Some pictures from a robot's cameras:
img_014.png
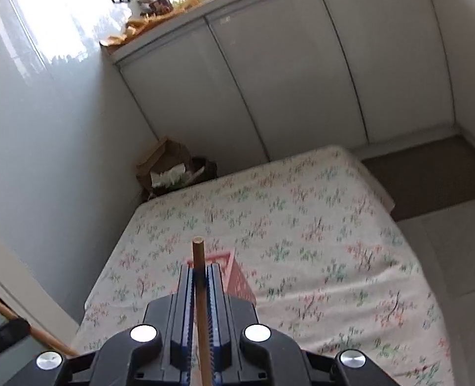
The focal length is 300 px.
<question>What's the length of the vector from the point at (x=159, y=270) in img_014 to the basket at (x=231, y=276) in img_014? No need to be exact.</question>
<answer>262 mm</answer>
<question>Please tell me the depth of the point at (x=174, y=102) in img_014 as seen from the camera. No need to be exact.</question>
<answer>1092 mm</answer>
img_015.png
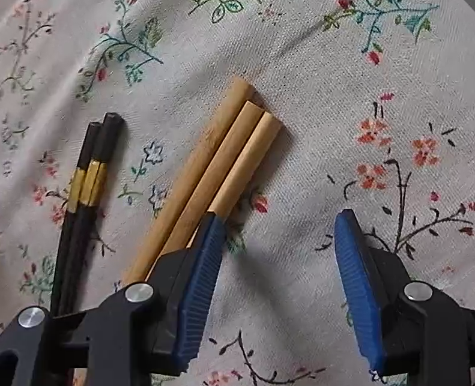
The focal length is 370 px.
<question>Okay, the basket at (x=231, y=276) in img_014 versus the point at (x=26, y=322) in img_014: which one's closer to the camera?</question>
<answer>the point at (x=26, y=322) in img_014</answer>
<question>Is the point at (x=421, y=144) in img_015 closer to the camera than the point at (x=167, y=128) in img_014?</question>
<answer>yes</answer>
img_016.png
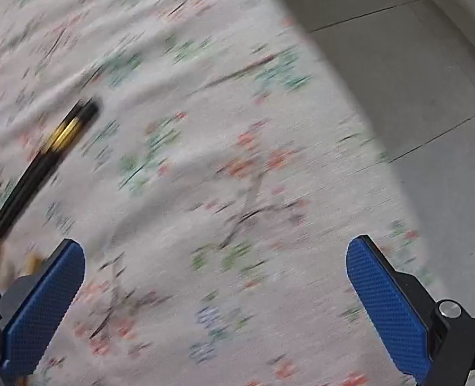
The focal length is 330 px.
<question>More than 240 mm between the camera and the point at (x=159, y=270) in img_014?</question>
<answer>yes</answer>
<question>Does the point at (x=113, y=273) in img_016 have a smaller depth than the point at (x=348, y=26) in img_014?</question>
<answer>yes</answer>
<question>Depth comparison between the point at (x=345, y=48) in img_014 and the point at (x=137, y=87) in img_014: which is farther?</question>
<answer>the point at (x=137, y=87) in img_014</answer>
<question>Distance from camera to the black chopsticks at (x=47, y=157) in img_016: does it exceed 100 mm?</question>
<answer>yes</answer>
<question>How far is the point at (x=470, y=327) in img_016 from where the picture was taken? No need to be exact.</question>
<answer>60 mm</answer>
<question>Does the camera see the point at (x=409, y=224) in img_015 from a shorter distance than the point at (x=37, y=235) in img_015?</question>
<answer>yes</answer>
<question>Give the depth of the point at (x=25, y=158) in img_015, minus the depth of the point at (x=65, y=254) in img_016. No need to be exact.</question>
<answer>78 mm</answer>
